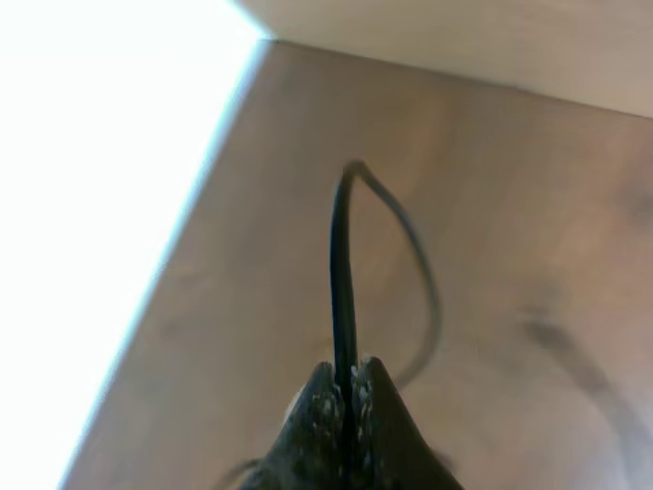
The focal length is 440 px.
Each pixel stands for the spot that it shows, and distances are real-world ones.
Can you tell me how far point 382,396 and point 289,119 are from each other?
1.951 ft

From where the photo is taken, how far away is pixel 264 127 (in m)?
0.652

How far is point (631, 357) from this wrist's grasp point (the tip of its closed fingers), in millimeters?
391

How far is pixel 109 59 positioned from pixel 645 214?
1.968 ft

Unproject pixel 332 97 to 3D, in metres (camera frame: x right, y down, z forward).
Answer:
(0.009, -0.201, 0.600)

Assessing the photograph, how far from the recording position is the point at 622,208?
40.2 centimetres

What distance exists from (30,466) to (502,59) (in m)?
0.836

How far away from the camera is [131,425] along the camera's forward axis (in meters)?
0.667

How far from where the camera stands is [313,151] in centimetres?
59.7

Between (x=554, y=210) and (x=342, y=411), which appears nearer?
(x=342, y=411)

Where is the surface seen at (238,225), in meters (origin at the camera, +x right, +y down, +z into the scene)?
(-0.125, -0.028, 0.639)

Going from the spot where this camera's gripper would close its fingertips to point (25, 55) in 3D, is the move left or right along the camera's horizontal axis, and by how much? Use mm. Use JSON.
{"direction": "left", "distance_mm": 319}

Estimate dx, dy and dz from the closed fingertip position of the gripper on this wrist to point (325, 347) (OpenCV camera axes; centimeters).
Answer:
(-0.3, 8.8, 43.4)

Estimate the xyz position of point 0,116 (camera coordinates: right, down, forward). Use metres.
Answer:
(-0.345, -0.136, 0.473)

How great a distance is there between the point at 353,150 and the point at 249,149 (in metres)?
0.176

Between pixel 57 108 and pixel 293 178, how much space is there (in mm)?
287

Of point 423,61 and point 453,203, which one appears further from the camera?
point 423,61

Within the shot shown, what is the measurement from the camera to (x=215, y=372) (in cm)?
60.6

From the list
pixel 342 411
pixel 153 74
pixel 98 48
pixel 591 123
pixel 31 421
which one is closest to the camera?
pixel 342 411

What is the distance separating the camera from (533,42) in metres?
0.391

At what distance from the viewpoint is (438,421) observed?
1.466ft

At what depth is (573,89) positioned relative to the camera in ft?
1.404

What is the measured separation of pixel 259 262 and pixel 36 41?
13.75 inches

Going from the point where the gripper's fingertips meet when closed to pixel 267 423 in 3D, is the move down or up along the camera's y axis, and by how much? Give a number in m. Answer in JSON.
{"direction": "down", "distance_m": 0.187}

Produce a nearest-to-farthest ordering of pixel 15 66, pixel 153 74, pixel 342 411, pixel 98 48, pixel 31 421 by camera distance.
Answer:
pixel 342 411 < pixel 15 66 < pixel 98 48 < pixel 153 74 < pixel 31 421

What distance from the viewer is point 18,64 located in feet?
1.536
